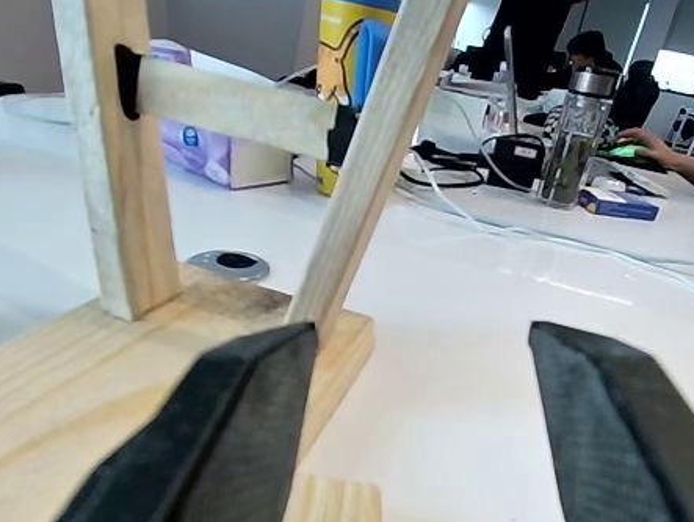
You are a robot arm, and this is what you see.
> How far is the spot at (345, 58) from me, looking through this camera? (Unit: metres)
0.513 m.
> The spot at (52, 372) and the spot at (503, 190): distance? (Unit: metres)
0.654 m.
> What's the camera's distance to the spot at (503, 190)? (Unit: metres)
0.728 m.
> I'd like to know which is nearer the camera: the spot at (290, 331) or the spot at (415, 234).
The spot at (290, 331).
